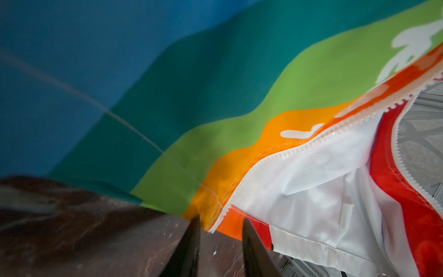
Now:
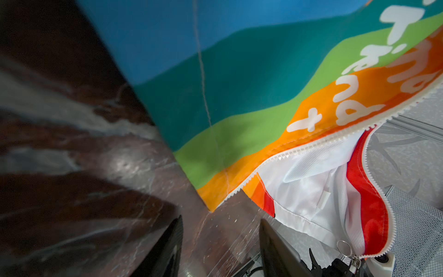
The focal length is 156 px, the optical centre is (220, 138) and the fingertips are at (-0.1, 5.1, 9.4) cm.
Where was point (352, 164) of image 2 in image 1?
[380, 165]
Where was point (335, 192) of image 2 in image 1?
[362, 204]
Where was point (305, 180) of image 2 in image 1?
[314, 191]
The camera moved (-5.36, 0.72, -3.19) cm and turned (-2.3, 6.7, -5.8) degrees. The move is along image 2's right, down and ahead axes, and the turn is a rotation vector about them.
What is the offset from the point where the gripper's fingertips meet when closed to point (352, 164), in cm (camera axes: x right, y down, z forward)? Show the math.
In image 1: (380, 165)
Lens distortion: small
Corrected for the turn = (380, 165) rotated by (2.3, -6.7, 5.8) degrees = (343, 170)
Shift in x = 343 - 352 = -9 px, too small to triangulate
Depth by eye ≈ 24.9 cm
Right of the camera ≈ 21.2 cm
Down from the camera ≈ 4.0 cm
Offset = (right, down, depth) - fingertips = (21.2, 4.0, 24.9) - (-0.1, 5.1, 9.4) = (21.3, -1.1, 15.5) cm
Between the fingers? no
